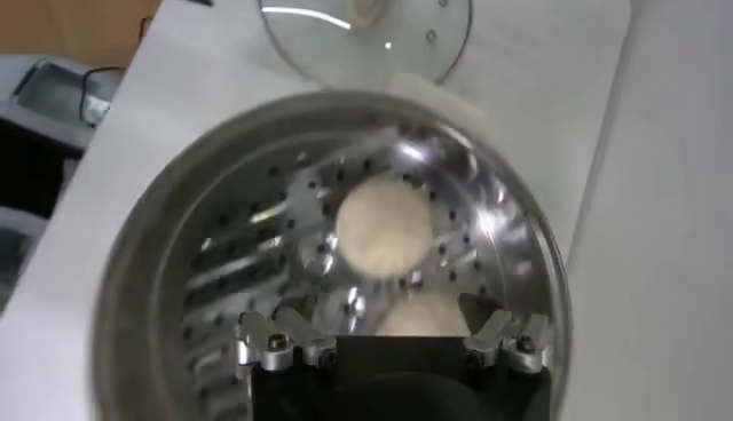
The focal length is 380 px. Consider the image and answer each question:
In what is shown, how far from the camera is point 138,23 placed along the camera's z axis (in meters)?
1.272

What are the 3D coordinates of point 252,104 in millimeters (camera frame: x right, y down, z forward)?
(-146, -132, 461)

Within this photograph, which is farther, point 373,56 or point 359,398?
point 373,56

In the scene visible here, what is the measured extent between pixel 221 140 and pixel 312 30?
0.265 metres

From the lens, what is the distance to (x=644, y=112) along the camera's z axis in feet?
1.821

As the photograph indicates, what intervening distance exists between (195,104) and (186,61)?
0.056 metres

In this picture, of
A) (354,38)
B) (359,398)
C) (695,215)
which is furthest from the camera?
(695,215)

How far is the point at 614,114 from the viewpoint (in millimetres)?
542

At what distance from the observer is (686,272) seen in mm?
538

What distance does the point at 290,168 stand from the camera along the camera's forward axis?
314 millimetres

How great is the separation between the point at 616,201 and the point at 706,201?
0.147 metres

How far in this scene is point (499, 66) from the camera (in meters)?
0.522

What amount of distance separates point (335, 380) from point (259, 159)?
0.213 metres

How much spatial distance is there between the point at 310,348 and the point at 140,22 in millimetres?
1535

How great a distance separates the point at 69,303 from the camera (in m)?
0.406

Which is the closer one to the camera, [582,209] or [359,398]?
[359,398]

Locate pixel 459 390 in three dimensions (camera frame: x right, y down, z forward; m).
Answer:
(0.031, 0.063, 0.131)

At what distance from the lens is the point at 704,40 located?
1.933 feet

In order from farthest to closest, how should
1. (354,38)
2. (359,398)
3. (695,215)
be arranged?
1. (695,215)
2. (354,38)
3. (359,398)

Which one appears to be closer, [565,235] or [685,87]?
[565,235]

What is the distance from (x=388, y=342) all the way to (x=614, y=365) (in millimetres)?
498

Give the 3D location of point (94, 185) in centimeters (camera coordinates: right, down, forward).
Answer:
(-31.4, -3.0, 42.2)

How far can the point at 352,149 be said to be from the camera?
32.5 cm
